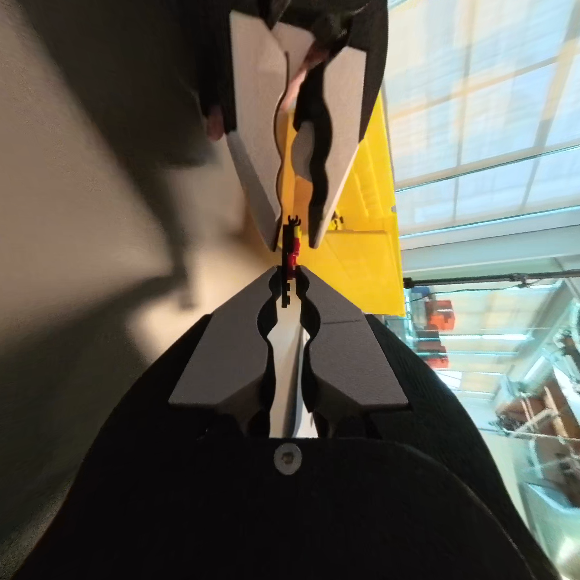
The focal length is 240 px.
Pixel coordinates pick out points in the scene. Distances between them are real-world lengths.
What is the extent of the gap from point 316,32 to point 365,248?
13.8 centimetres

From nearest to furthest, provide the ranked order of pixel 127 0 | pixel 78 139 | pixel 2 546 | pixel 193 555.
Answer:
pixel 193 555 → pixel 2 546 → pixel 78 139 → pixel 127 0

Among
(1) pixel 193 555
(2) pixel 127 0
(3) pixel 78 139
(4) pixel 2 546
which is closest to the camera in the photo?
(1) pixel 193 555

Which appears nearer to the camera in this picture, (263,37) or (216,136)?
(263,37)

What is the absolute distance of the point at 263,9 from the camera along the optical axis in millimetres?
105

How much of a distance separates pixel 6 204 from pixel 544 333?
5.94 meters

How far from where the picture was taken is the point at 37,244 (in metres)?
0.08

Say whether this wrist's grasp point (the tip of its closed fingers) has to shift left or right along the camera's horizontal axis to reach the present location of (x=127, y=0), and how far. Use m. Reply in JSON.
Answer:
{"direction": "left", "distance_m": 0.081}

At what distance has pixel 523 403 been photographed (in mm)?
4729

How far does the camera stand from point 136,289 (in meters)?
0.11

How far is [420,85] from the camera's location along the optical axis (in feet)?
7.07

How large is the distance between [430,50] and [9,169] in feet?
9.69

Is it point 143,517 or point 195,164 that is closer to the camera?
point 143,517

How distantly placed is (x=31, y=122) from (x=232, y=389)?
11.5cm

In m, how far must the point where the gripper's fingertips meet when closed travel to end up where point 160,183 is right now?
0.08

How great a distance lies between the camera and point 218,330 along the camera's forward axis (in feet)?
0.29

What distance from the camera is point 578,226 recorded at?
2.77 meters

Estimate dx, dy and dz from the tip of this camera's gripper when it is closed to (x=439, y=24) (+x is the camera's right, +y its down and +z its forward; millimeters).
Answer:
(1138, -2012, 1704)

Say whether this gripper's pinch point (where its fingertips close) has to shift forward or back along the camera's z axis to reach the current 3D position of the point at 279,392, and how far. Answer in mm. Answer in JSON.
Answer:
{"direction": "forward", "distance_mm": 67}

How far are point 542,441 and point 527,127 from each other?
17.790 feet

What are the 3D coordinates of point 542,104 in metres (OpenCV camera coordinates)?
(2.184, -1.603, 2.101)

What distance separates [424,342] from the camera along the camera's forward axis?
14.823 ft

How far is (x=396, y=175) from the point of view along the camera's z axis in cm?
281.2

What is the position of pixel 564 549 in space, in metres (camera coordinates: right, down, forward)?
(4.109, 3.887, 3.647)

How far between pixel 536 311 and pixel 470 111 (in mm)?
3635

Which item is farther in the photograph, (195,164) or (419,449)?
(195,164)

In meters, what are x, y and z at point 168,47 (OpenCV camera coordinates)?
(-0.071, -0.140, 0.141)
